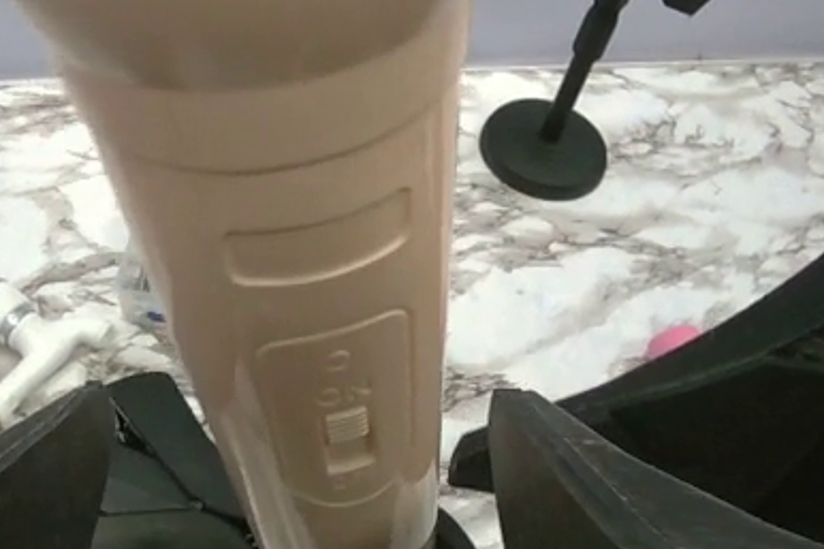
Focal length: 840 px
**What's the fingertip-to-target distance if the target is the white tap fitting (cm)? Reply in plain English.**
From the end effector fingertips to the white tap fitting it is 43.6 centimetres.

